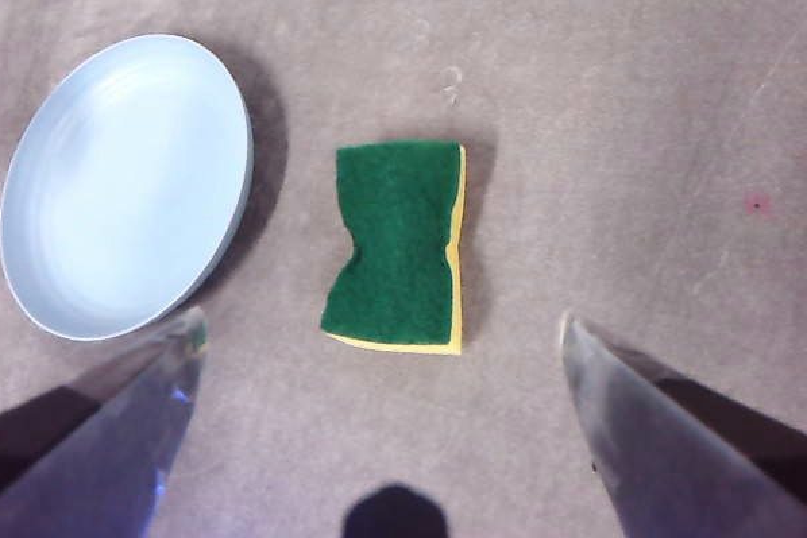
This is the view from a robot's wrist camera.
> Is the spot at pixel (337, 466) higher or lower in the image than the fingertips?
The spot at pixel (337, 466) is lower in the image.
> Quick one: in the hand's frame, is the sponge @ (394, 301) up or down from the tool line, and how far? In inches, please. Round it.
For the arm to point straight at the sponge @ (394, 301), its up/down shift in gripper coordinates is 3 in down.
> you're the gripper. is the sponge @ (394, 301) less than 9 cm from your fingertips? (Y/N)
N
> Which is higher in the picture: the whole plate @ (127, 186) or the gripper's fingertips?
In the picture, the whole plate @ (127, 186) appears higher than the gripper's fingertips.
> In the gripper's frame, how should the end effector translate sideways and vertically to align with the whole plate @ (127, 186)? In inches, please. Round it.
The gripper should go 7 in left and 2 in down.
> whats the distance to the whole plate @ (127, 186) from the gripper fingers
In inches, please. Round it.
I'd put it at 13 in.
